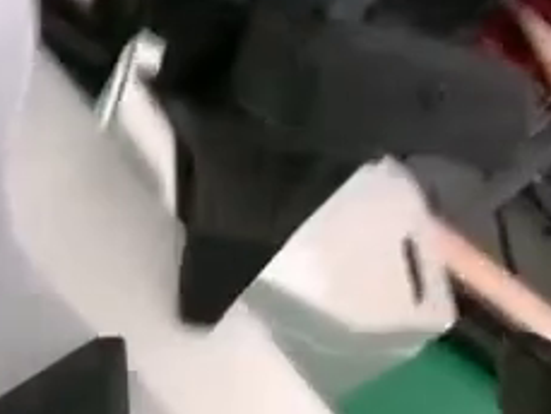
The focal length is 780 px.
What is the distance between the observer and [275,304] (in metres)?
0.37

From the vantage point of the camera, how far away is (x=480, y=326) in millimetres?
602

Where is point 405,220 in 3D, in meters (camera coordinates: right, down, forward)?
(0.080, 0.009, 0.486)

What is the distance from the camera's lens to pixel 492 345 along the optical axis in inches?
23.37

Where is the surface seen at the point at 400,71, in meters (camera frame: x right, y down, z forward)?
(0.023, -0.025, 0.145)

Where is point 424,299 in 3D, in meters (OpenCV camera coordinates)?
(0.080, 0.050, 0.422)

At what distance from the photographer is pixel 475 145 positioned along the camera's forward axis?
15.2 cm

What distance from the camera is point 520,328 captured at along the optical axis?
2.101 ft

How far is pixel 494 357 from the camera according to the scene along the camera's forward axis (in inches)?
23.06

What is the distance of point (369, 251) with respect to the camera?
445 millimetres

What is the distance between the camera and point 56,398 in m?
0.08

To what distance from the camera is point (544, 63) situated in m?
2.27

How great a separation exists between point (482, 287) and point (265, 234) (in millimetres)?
494
